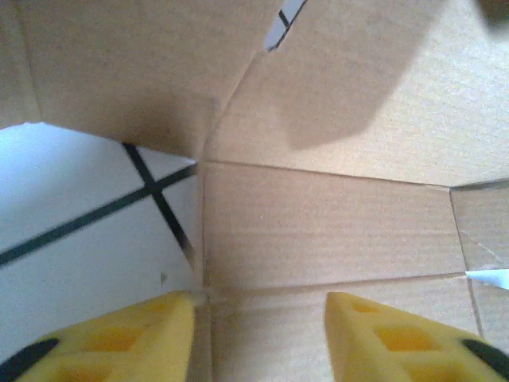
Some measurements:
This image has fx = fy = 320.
Does pointing the jaws straight at the box @ <370, 125> require an upward or a downward shift in the gripper camera image?
=> Up
Give the horizontal offset in the image from the fingertips to the box @ <370, 125>.
=> Right: 3.8 cm
How far does the hand have to reach forward to get level with the box @ <370, 125>?
=> 3.6 cm
